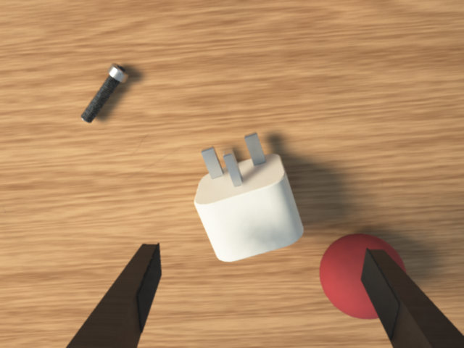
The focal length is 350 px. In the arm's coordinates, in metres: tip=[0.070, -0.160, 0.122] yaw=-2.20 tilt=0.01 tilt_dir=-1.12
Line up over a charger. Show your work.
Charger: at (247, 203)
Going straight down, the gripper lands at: (256, 215)
Error right in the picture ≈ -0.005 m
Error up in the picture ≈ 0.006 m
Picture right, in the arm's axes = (cos(yaw), sin(yaw)) = (cos(-2.20), sin(-2.20)) = (-0.589, -0.808)
Picture up, in the arm's axes = (-sin(yaw), cos(yaw)) = (0.808, -0.589)
Move = error right × picture right + error up × picture up = -0.005 × (-0.589, -0.808) + 0.006 × (0.808, -0.589) = (0.008, 0.001) m
Target = tip + move = (0.070, -0.160) + (0.008, 0.001) = (0.078, -0.159) m
Length of the move = √(0.008² + 0.001²) = 0.008 m
Lined up before the move (within 0.02 m)? 0.008 < 0.02, so yes
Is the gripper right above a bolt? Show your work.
Bolt: at (105, 91)
Going straight down, the gripper lands at: (256, 215)
Error right in the picture ≈ -0.072 m
Error up in the picture ≈ 0.046 m
Picture right, in the arm's axes = (cos(yaw), sin(yaw)) = (cos(-2.20), sin(-2.20)) = (-0.589, -0.808)
Picture up, in the arm's axes = (-sin(yaw), cos(yaw)) = (0.808, -0.589)
Move = error right × picture right + error up × picture up = -0.072 × (-0.589, -0.808) + 0.046 × (0.808, -0.589) = (0.080, 0.031) m
Target = tip + move = (0.070, -0.160) + (0.080, 0.031) = (0.150, -0.129) m
Length of the move = √(0.080² + 0.031²) = 0.086 m
Lined up (within 0.02 m)? 0.086 ≥ 0.02, so no
